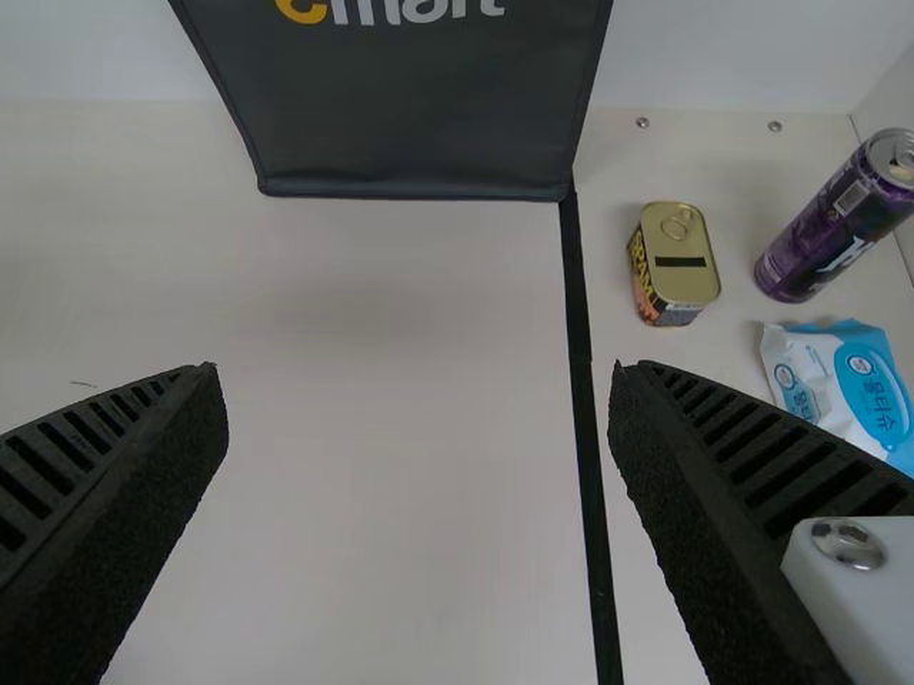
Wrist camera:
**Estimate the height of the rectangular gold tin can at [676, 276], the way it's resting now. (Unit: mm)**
Its top is 48 millimeters up.

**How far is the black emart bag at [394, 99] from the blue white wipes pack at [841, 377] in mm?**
About 402 millimeters, straight-line.

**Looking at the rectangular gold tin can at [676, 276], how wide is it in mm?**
63 millimeters, roughly.

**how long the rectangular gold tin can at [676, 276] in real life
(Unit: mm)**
About 109 millimeters.

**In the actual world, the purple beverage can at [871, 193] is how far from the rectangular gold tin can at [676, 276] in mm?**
My estimate is 138 millimeters.

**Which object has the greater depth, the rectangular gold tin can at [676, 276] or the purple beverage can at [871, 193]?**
Farther: the rectangular gold tin can

